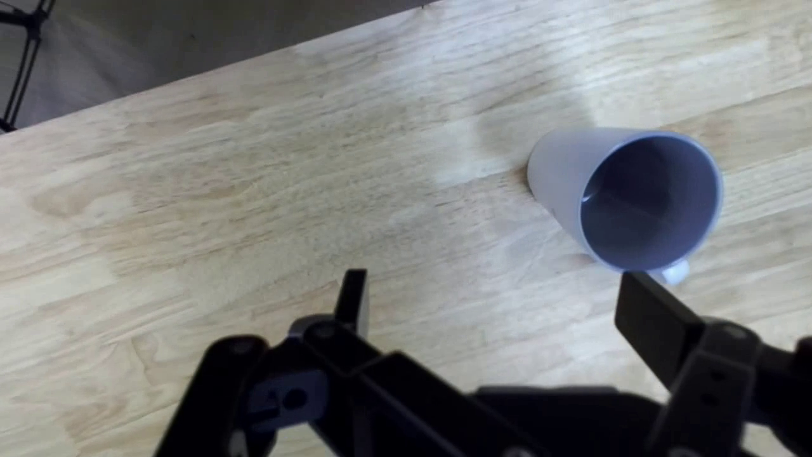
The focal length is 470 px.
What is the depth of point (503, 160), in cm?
38.2
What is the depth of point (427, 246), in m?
0.40
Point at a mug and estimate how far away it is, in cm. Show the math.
Position in the image: (624, 183)
Edges: (527, 170), (716, 219)
Size in pixels = sqrt((716 - 527)^2 + (219 - 170)^2) = 195 px
Actual size: about 13.4 cm
Depth = focal length * actual size / size in pixels = 470 * 13.4 / 195 = 32.3 cm
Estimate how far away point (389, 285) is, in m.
0.41
